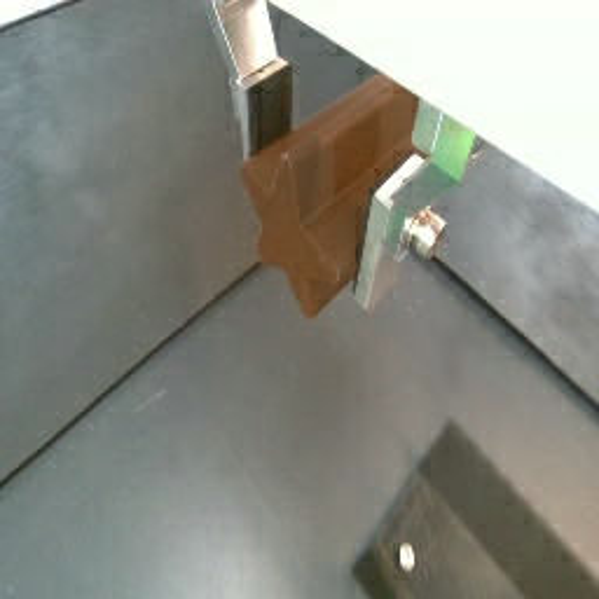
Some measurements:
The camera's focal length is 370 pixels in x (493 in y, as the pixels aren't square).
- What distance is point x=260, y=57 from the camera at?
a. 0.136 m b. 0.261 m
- a. 0.136 m
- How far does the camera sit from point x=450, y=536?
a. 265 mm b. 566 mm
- a. 265 mm
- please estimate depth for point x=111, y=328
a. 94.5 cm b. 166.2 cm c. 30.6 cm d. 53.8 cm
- c. 30.6 cm
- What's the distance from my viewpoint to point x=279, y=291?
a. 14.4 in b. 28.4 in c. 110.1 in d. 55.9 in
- a. 14.4 in
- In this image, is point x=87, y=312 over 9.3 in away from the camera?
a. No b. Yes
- b. Yes
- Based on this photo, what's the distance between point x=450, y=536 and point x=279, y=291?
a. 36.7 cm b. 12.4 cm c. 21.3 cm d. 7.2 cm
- c. 21.3 cm
